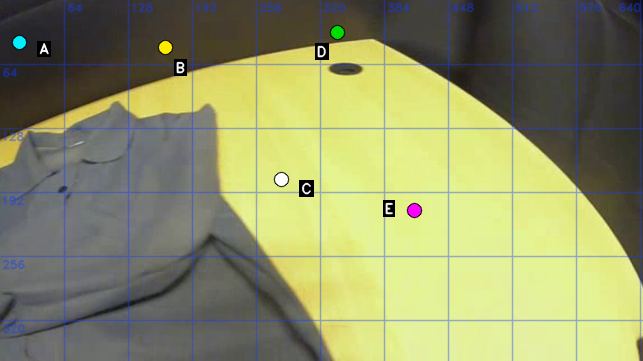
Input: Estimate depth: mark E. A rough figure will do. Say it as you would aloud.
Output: Thirty-three centimetres
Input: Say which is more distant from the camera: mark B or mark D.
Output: Mark D
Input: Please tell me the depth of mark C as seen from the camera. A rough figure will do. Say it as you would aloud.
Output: Thirty-six centimetres
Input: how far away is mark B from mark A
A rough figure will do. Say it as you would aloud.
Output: Twenty-four centimetres
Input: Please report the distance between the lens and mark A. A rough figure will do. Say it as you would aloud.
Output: Thirty-seven centimetres
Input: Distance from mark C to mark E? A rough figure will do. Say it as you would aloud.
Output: Fourteen centimetres
